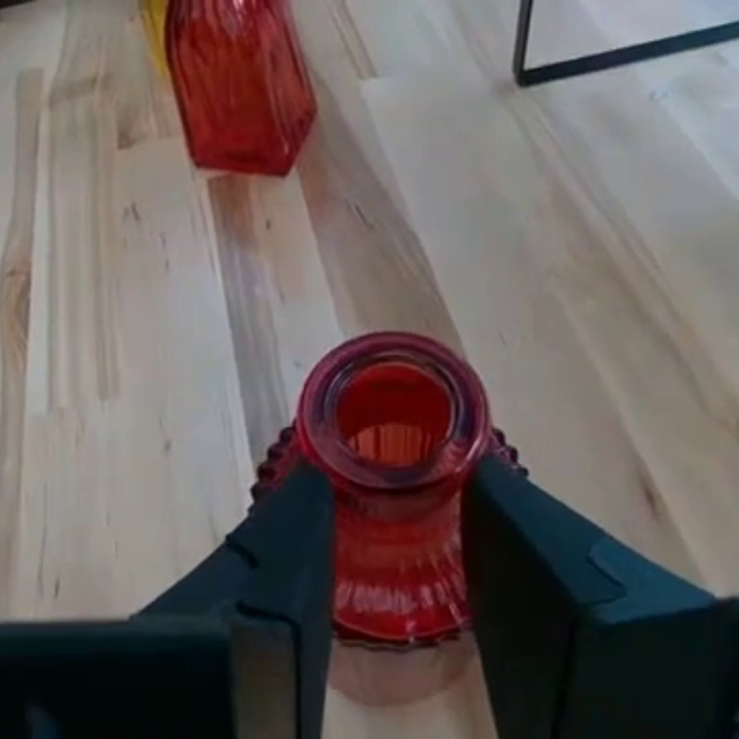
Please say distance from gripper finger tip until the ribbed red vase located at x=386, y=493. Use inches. 0.4 in.
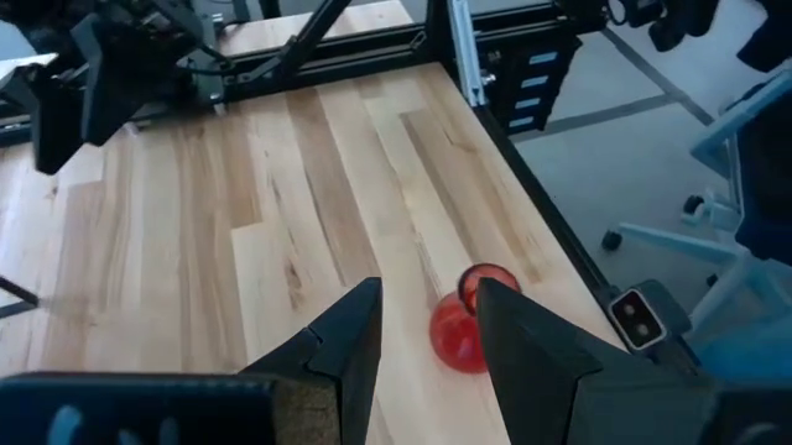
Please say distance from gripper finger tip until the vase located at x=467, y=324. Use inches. 8.0 in.
